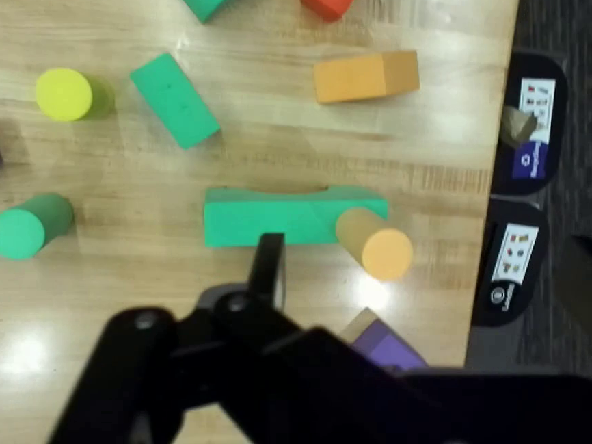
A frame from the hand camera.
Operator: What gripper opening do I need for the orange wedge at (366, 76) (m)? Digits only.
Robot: 0.038
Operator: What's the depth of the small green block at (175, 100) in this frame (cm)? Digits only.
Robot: 40.9
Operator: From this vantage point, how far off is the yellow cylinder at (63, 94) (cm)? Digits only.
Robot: 35.7
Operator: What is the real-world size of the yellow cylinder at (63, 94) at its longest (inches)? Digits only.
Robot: 2.4
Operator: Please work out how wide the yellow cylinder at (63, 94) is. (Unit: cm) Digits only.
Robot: 3.5
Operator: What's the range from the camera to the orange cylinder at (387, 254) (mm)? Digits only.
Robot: 347
